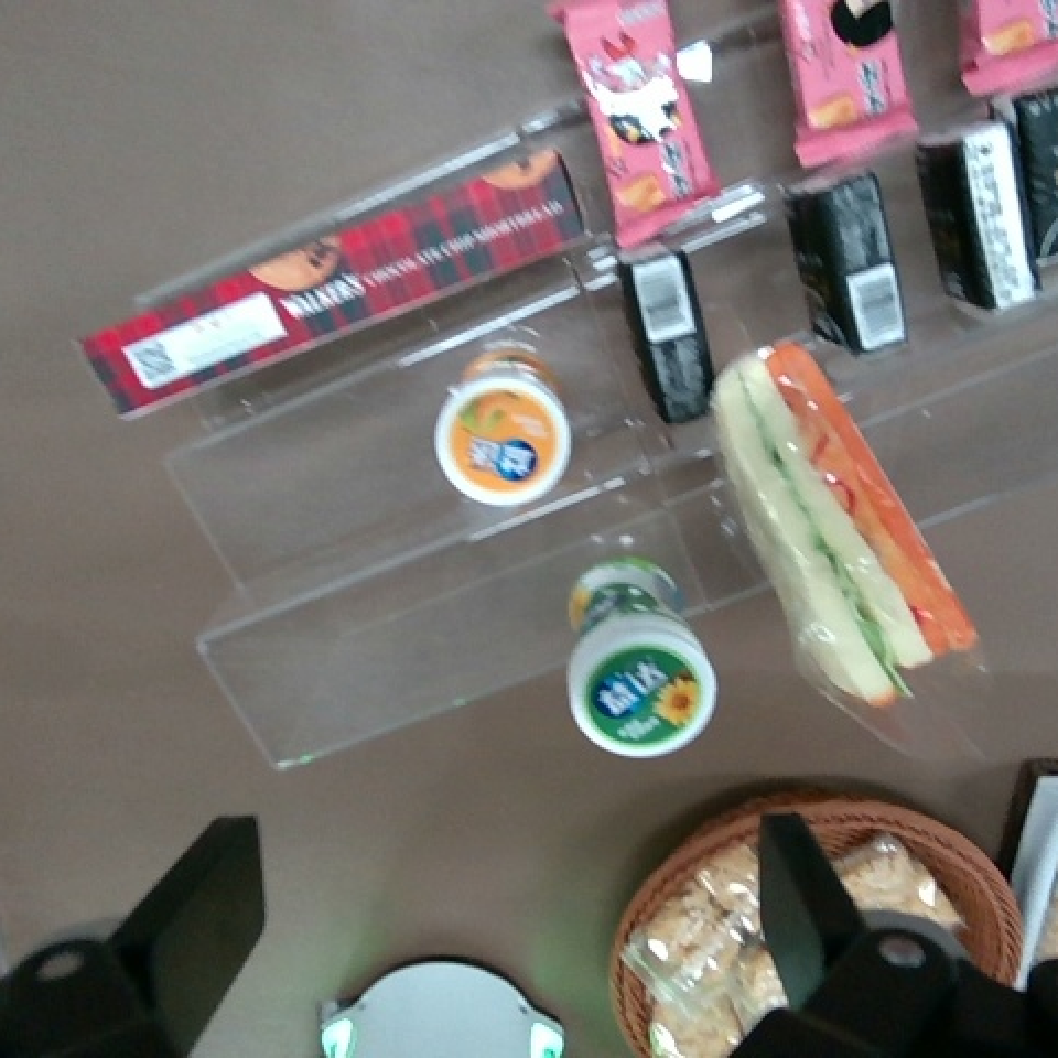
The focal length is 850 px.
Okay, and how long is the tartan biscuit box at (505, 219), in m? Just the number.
0.234
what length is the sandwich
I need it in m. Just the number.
0.136
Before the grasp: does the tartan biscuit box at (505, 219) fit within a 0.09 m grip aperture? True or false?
True.
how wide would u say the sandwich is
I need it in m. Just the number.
0.058
